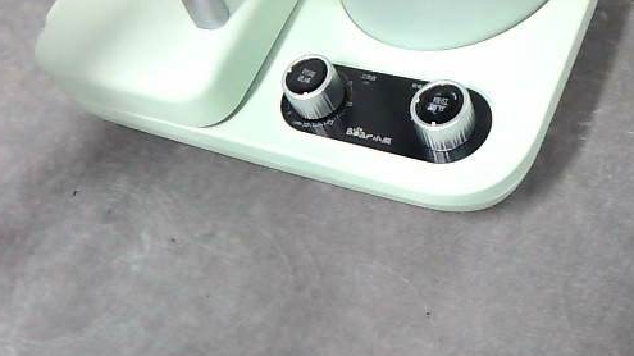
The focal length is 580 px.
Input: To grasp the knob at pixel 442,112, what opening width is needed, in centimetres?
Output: 3.2
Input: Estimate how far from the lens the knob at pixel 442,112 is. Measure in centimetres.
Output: 30.7
